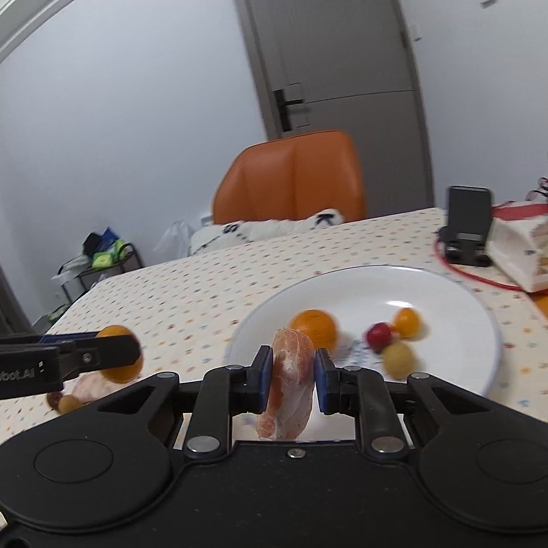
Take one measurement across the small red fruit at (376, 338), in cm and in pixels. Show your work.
Physical size: about 2.2 cm
Edge pixels: (368, 345), (390, 328)
Size in the image = sqrt((390 - 368)^2 + (345 - 328)^2) = 28 px
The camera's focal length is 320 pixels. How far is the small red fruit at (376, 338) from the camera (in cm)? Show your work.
Distance from the camera = focal length * physical size / size in the image = 320 * 2.2 / 28 = 25.1 cm
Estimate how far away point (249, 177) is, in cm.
88.4
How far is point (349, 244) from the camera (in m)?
0.46
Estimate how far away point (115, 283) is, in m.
0.56
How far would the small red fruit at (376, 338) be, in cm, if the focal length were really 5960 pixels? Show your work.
Distance from the camera = focal length * physical size / size in the image = 5960 * 2.2 / 28 = 468.3 cm
